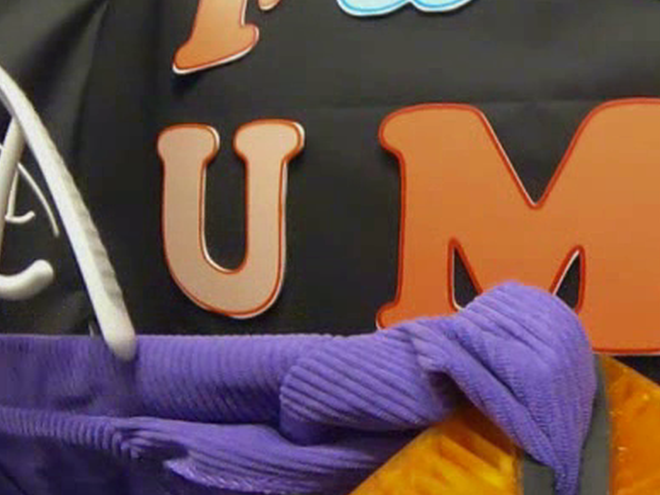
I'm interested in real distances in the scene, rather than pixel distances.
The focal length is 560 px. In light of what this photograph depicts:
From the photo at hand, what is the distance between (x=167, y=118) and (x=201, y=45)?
0.512 feet

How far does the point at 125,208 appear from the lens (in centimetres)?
98.4

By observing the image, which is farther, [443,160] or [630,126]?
[443,160]

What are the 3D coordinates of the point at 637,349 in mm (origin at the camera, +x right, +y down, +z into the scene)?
(313, 141, 517)

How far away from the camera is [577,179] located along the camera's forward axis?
21.78 inches

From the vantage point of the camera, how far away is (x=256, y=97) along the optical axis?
0.824 m

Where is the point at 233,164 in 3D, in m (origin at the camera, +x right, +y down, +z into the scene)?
(-0.153, -0.135, 0.840)

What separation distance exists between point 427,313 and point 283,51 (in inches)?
19.29

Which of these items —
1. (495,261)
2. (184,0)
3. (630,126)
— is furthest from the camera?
(184,0)

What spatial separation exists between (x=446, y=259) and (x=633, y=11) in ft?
1.362

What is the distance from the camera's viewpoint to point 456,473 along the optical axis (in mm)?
94

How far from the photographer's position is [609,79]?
53.5 centimetres

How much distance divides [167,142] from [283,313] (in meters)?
0.406

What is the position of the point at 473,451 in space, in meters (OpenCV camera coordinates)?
(0.024, 0.047, 0.101)

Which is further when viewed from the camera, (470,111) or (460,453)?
(470,111)

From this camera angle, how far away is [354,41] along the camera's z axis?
733 millimetres

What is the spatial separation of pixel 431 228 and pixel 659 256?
267 millimetres

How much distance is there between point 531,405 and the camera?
0.102m

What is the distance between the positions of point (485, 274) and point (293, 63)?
455 millimetres

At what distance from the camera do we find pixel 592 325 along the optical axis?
0.542 metres

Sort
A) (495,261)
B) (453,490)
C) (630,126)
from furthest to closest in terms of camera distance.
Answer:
(495,261)
(630,126)
(453,490)

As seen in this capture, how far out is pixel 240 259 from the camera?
820mm

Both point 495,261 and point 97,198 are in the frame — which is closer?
point 495,261
